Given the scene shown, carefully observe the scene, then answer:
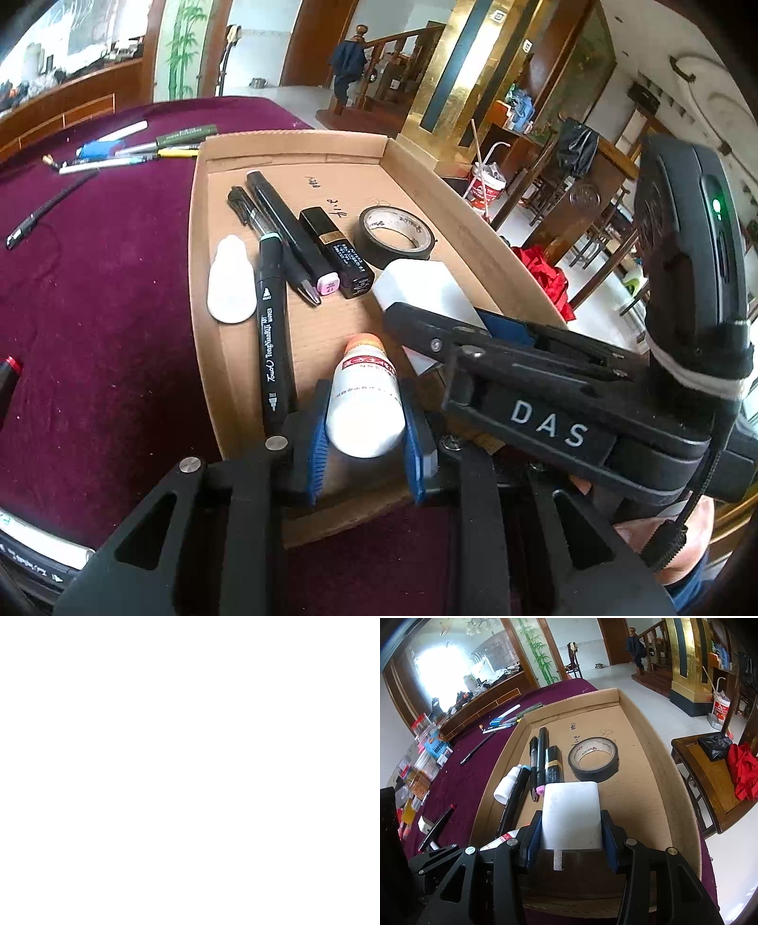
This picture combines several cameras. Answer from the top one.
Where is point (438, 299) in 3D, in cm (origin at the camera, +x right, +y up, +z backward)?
(3.8, 0.6, -14.4)

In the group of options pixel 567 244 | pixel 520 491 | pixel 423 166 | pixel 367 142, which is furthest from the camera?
pixel 567 244

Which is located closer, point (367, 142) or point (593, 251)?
point (367, 142)

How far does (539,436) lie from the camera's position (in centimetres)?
5.6

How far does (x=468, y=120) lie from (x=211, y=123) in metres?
1.831

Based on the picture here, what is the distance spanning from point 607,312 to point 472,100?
2.156 m

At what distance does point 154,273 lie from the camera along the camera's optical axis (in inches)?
6.16

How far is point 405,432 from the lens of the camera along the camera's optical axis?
92 millimetres

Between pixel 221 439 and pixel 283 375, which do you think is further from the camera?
pixel 283 375

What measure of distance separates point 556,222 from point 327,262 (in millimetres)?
806

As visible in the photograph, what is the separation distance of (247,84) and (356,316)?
15.655ft

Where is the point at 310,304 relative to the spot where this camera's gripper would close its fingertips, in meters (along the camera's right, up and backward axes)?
(-0.031, 0.039, -0.037)

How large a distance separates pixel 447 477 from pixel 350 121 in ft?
10.455

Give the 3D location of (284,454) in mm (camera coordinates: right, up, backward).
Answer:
(-22, -40, -73)

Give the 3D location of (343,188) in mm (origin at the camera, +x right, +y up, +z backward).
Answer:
(-19, 116, -258)

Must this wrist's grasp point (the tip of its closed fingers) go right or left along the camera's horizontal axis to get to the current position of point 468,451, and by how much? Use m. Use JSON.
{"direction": "right", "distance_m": 0.030}

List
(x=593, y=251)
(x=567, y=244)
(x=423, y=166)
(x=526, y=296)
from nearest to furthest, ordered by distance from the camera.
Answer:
(x=526, y=296) → (x=423, y=166) → (x=567, y=244) → (x=593, y=251)

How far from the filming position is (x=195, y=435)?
111 mm

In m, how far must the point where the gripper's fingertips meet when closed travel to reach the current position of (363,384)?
0.030

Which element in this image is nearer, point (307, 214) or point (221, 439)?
point (221, 439)

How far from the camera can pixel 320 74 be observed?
3562mm

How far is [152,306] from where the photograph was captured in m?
0.142

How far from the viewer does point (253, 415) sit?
123 mm

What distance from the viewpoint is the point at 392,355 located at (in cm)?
16.0

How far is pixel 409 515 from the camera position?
11.6 cm

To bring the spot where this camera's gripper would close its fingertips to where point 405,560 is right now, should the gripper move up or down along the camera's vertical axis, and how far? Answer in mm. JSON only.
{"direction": "down", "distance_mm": 83}

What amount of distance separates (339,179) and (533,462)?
0.279 m
